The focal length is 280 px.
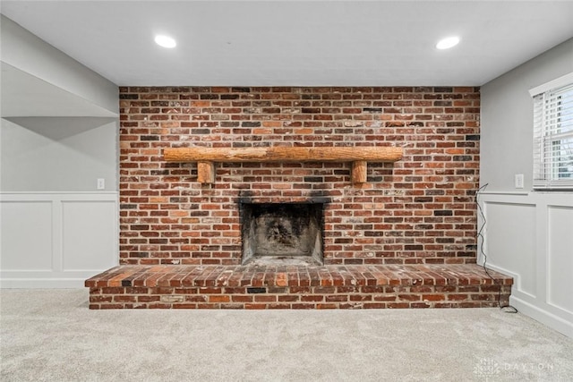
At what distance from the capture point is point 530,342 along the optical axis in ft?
5.81

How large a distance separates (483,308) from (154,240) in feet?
9.61

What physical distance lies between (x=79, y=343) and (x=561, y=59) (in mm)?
3697

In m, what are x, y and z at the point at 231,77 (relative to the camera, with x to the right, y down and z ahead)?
(-0.48, -1.00, 2.45)

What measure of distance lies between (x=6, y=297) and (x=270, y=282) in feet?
7.88

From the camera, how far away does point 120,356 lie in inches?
64.2

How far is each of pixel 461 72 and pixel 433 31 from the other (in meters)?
0.83

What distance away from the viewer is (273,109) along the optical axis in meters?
2.66

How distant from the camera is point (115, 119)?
8.79 ft

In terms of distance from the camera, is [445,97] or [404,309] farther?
[445,97]

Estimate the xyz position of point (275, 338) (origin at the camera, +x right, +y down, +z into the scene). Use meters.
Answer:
(-0.07, 0.96, 1.81)

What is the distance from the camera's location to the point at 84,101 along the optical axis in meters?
2.27

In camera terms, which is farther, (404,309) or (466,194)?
(466,194)

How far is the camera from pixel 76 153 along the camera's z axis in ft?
8.84

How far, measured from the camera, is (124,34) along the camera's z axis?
1772mm

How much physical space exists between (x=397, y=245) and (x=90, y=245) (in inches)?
117

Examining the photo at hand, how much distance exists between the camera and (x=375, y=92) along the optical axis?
2.66m

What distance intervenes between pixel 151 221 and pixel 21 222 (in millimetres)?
1326

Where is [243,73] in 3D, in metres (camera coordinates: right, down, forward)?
(-0.37, -1.00, 2.37)

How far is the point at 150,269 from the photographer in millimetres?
2529
